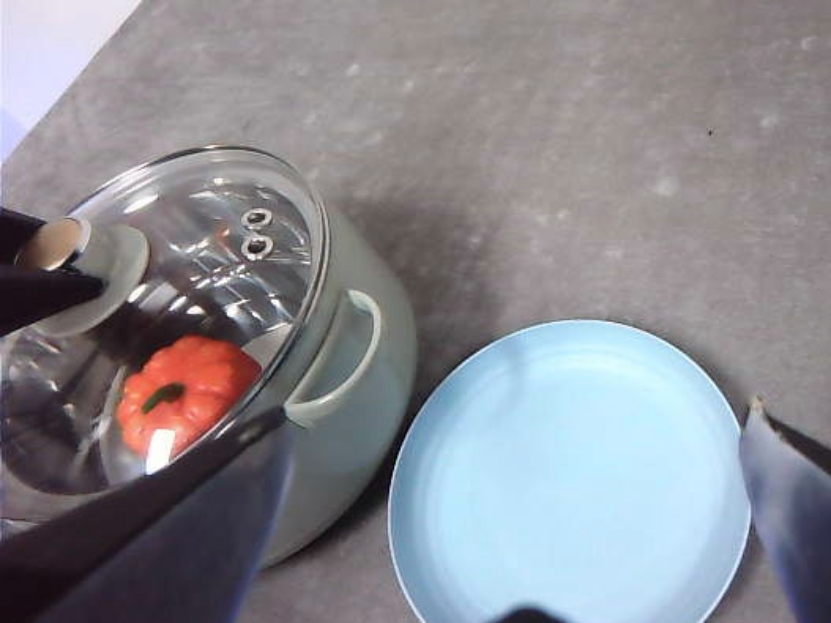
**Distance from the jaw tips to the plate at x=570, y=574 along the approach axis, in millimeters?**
181

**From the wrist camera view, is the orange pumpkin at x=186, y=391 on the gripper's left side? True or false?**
true

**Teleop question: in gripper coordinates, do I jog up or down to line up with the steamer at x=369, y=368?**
down

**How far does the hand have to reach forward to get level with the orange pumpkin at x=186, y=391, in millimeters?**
229

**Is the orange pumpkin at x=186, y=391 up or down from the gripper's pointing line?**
down

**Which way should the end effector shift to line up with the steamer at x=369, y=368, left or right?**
left

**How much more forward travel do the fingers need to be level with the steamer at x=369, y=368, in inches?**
7.6

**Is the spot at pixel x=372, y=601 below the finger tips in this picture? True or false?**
true

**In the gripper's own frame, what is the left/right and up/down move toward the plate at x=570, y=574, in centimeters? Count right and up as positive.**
[2.8, -20.6]

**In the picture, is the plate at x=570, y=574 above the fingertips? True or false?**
false

